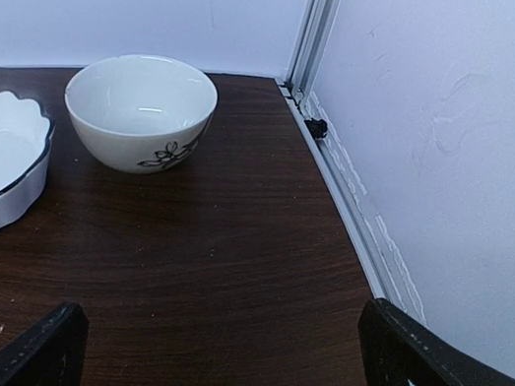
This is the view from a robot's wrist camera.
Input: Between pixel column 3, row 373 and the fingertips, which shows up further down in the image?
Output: In the image, pixel column 3, row 373 appears further down.
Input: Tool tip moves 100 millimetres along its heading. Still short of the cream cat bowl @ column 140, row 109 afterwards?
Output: Yep.
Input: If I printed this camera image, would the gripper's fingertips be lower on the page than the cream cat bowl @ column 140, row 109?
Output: Yep.
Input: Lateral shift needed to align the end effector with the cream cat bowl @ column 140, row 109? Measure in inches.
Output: Laterally, the cream cat bowl @ column 140, row 109 lies away from the gripper tips by 2.8 inches left.
